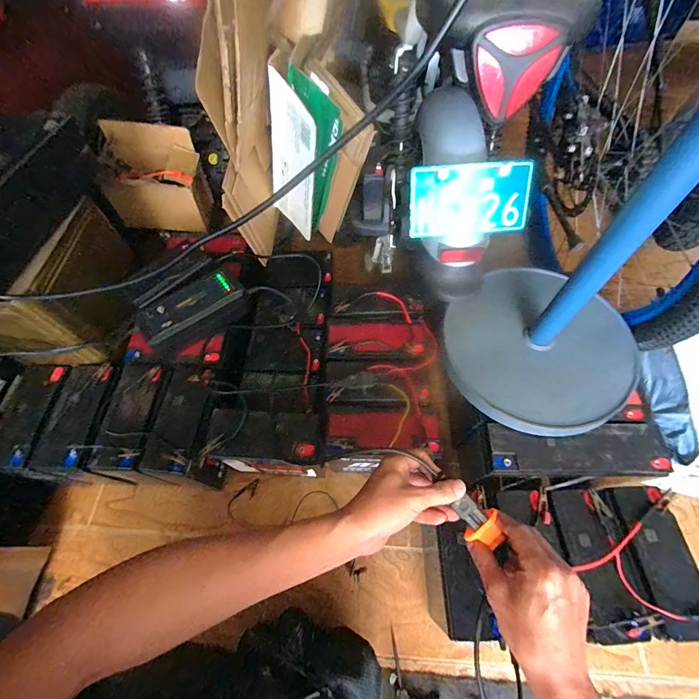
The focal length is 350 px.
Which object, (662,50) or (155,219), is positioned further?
(155,219)

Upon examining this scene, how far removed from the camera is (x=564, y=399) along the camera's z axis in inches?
20.76

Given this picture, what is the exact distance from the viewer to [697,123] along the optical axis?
27.6cm

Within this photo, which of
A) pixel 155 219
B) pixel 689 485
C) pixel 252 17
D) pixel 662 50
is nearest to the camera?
pixel 252 17

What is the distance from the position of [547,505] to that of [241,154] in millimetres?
691

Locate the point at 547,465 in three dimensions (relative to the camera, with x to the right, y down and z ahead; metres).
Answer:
(0.285, 0.167, 0.505)

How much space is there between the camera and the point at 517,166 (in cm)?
46.1

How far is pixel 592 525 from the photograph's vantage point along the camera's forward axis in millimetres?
469

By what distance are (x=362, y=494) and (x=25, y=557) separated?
0.594 metres

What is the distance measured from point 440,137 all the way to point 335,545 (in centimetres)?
54.9

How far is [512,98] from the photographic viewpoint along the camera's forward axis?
0.363 m

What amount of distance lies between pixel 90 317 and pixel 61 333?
0.047 m

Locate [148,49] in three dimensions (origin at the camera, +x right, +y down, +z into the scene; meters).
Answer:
(-0.375, -0.559, 0.653)

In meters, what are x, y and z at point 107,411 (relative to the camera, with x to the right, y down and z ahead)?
(-0.395, 0.101, 0.573)

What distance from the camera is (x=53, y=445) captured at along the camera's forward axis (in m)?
0.550

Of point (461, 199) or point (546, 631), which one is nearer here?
point (546, 631)

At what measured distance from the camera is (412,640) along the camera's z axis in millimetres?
548

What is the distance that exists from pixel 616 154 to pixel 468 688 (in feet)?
2.848

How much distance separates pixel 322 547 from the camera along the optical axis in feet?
1.111

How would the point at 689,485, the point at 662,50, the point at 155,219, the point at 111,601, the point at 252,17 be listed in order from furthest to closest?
the point at 155,219 → the point at 689,485 → the point at 662,50 → the point at 252,17 → the point at 111,601

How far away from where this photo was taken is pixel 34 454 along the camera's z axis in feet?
1.781

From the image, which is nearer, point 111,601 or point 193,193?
point 111,601

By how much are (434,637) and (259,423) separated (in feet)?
1.433
